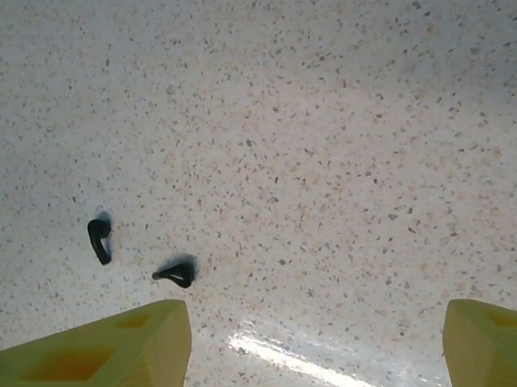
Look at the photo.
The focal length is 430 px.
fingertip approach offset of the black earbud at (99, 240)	17.2 centimetres
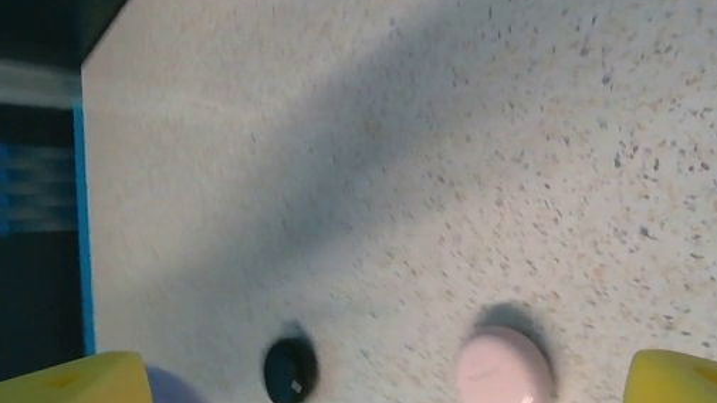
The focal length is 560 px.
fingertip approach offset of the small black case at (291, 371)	20.6 centimetres
